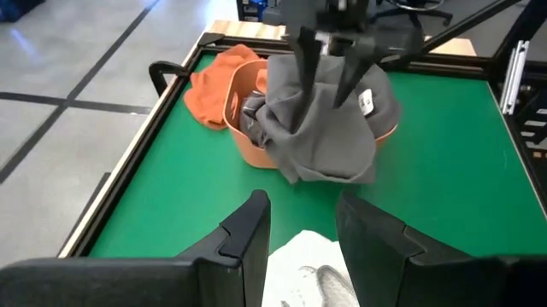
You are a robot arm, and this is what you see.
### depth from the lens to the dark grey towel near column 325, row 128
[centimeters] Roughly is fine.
Roughly 41 centimeters from the viewpoint.

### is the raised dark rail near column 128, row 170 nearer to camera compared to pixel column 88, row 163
yep

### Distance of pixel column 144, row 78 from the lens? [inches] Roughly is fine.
About 82 inches.

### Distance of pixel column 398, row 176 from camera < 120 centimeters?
yep

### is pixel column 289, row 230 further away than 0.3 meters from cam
yep

